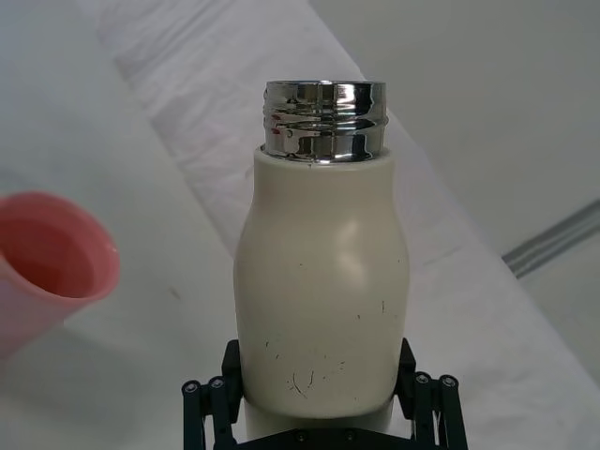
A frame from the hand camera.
**Question:** As seen in the photo, which lies farther from the camera: the thermos seen at (x=321, y=292) or the cup lid seen at (x=47, y=263)?
**Answer:** The cup lid

**Question:** How far does the camera sit from the spot at (x=52, y=173)? (Unit: centimeters)
**Answer:** Around 32 centimetres

**Question:** What is the depth separation between the spot at (x=380, y=245) and the spot at (x=347, y=24), the farther of the two? (Unit: centimeters)
**Answer:** Around 63 centimetres

**Question:** Along the viewing direction, how far away is the spot at (x=65, y=24)? (Unit: centimeters)
**Answer:** Around 52 centimetres

**Question:** what is distance of the spot at (x=561, y=241) to the camera
(Unit: centimeters)
**Answer:** Around 67 centimetres

**Question:** camera to the spot at (x=92, y=198) distance pls
(Unit: centimeters)
**Answer:** Around 34 centimetres

